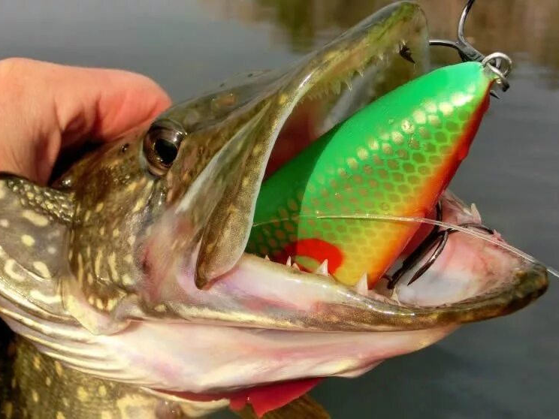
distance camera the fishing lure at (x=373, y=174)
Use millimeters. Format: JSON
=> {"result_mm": 366}
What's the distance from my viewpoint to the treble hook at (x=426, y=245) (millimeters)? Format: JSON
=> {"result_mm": 388}
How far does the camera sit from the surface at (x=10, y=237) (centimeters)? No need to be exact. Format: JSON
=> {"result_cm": 43}
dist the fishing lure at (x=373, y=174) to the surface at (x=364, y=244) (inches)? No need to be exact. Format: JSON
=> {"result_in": 1}
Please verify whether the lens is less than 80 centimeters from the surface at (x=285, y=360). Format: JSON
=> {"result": true}
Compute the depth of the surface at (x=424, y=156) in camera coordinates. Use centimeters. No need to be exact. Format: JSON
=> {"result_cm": 36}
